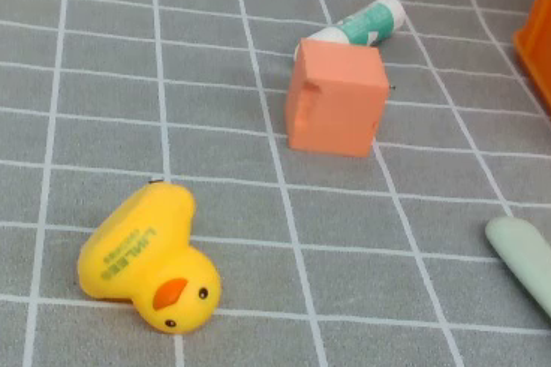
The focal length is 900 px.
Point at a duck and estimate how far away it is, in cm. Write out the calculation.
Location: (137, 258)
Endpoints: (101, 224), (220, 281)
Size in the image = sqrt((220 - 101)^2 + (281 - 224)^2) = 132 px
Real size: about 4.4 cm
Depth = focal length * real size / size in the image = 900 * 4.4 / 132 = 30.0 cm
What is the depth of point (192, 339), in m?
0.307
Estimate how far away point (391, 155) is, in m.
0.418
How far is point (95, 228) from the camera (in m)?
0.344
